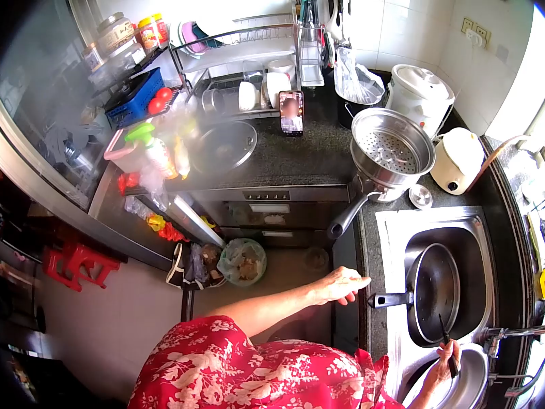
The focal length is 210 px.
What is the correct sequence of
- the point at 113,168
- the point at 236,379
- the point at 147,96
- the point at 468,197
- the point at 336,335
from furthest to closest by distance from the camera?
1. the point at 336,335
2. the point at 113,168
3. the point at 147,96
4. the point at 468,197
5. the point at 236,379

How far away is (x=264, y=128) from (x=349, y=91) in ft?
1.072

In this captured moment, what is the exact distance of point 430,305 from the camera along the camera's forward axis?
0.504 m

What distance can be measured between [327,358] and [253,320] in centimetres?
14.9

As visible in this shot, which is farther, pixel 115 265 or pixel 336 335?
pixel 115 265

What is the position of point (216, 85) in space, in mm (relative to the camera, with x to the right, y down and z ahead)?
(-266, -553, 838)

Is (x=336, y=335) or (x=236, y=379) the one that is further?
(x=336, y=335)

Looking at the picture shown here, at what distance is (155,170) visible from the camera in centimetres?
65.1

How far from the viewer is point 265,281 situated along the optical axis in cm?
138.4

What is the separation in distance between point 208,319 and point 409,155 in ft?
1.884

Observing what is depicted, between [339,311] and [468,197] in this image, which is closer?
[468,197]

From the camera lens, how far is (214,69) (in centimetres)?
78.4

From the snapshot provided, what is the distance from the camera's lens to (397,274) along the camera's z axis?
43.9 centimetres

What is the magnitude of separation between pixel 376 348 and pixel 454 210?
0.485m

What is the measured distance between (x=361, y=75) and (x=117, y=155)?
87.5 cm

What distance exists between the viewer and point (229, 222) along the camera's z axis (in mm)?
1072

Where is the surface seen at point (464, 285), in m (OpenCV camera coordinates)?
(0.667, 0.285, 0.456)

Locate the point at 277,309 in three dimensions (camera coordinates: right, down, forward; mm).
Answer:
(7, 176, 321)

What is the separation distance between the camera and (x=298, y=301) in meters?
0.326

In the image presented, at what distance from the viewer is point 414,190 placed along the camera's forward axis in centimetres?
51.0

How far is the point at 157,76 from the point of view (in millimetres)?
615

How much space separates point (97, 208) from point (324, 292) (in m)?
0.803

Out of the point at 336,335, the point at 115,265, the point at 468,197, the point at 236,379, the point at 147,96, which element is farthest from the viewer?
the point at 115,265
